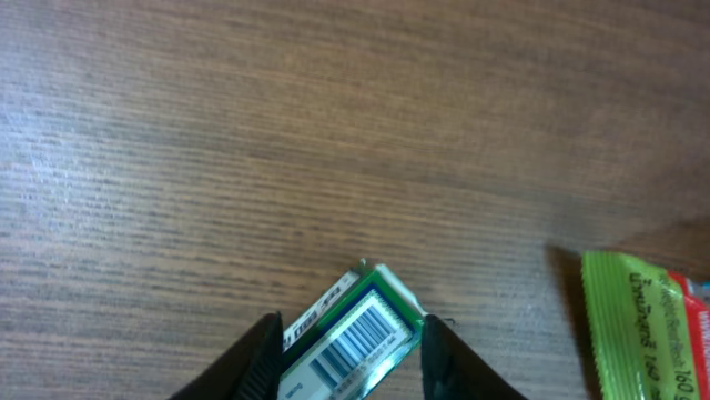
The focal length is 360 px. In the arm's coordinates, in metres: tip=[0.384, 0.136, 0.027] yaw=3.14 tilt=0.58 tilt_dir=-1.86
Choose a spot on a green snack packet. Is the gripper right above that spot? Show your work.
Green snack packet: at (647, 309)
Spot straight below the gripper: (347, 327)
Offset right in the picture ≈ 0.107 m
Offset up in the picture ≈ 0.001 m
Picture right, in the arm's axes = (cos(yaw), sin(yaw)) = (cos(3.14), sin(3.14)) = (-1.000, 0.002)
Picture up, in the arm's axes = (-sin(yaw), cos(yaw)) = (-0.002, -1.000)
Move = offset right · picture right + offset up · picture up = 0.107 · (-1.000, 0.002) + 0.001 · (-0.002, -1.000) = (-0.107, -0.001) m
New position = tip + move = (0.384, 0.136) + (-0.107, -0.001) = (0.277, 0.135) m
Length of the move = √((-0.107)² + (-0.001)²) = 0.107 m
Lined up (within 0.02 m)? 0.107 ≥ 0.02, so no
